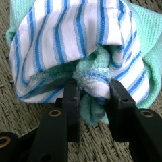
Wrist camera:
1. Judging from the image, how far is the spot at <77, 127> from the blue-striped white cloth at <71, 40>? In mm, please. Roughly is fine. Reply in plain English.
roughly 48mm
2. What's farther from the viewpoint: the spot at <98, 104> or the spot at <74, 148>? Reply in plain English.
The spot at <74, 148>, I'd say.
3. need distance the spot at <137, 84> to the spot at <94, 58>
In mm, please. Roughly is fine. Reply in plain English.
It's about 38mm.
4. Say whether the spot at <77, 127> is located less than 200mm from the camera that shot this. Reply YES or NO.
YES.
5. What's the distance between the spot at <87, 77> and the spot at <115, 77>? In mm, please. Roughly is fine. Reply in plain English.
22mm
6. What's the camera depth reading for the blue-striped white cloth at <71, 40>? In mm, please. Roughly is fine. Reply in plain English.
I'd say 84mm.
7. What is the true 3D distance from the spot at <74, 148> to the spot at <98, 104>? In mm, please. Roughly is fine. Reply in plain English.
67mm or so.
8. How far does the spot at <137, 84> lie from the point of view of this shot? In mm, please. Roughly is fine. Reply in plain English.
Its depth is about 105mm.
